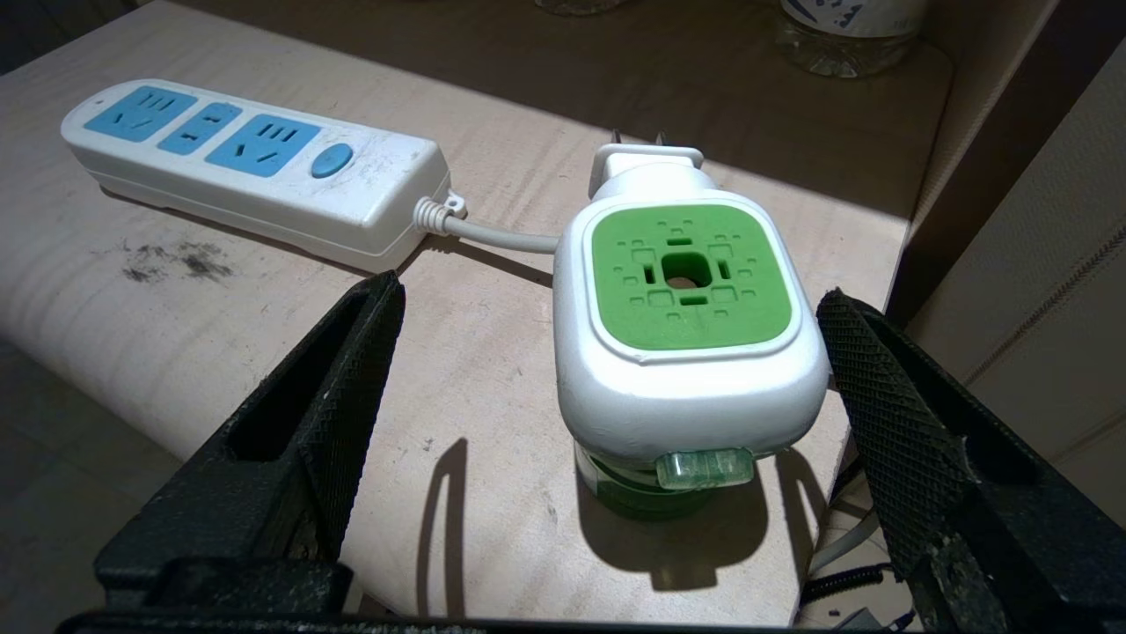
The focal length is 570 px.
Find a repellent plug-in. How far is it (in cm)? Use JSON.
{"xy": [693, 362], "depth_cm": 10.1}
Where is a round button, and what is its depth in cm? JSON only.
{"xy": [330, 161], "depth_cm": 22.3}
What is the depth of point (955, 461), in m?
0.075
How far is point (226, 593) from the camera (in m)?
0.057
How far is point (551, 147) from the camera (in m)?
0.273
